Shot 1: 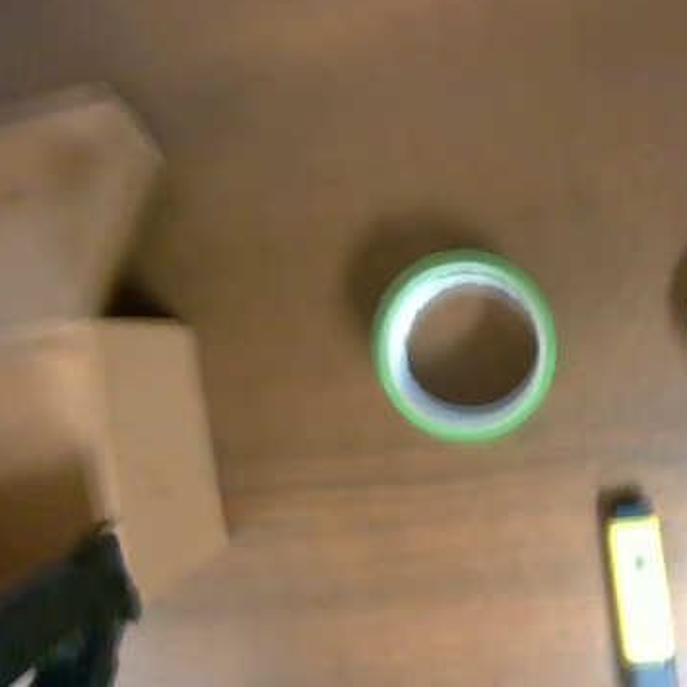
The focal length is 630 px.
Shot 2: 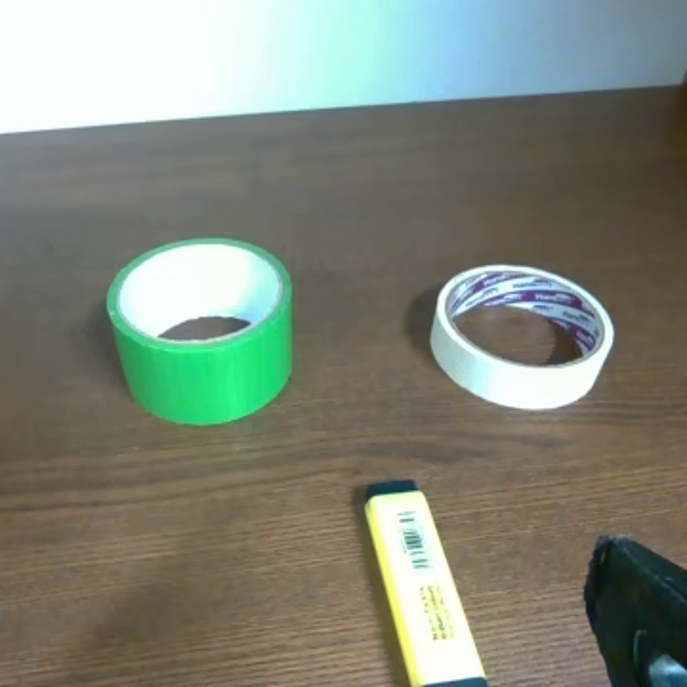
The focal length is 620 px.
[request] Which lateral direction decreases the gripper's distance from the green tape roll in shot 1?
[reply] right
